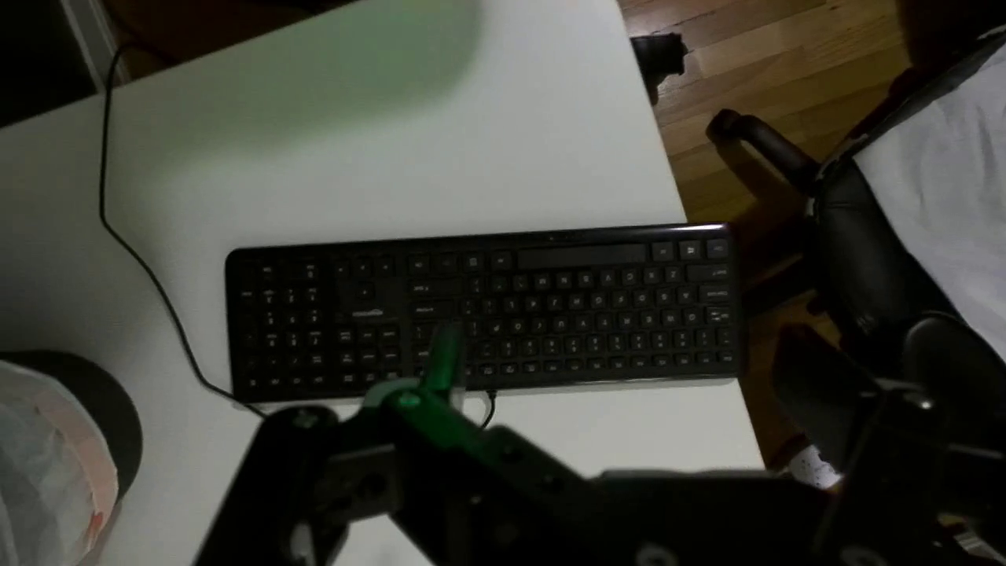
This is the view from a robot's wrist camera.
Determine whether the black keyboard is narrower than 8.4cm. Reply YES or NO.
NO
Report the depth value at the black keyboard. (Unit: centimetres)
roughly 50.2cm
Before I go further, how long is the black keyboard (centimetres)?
roughly 44.9cm
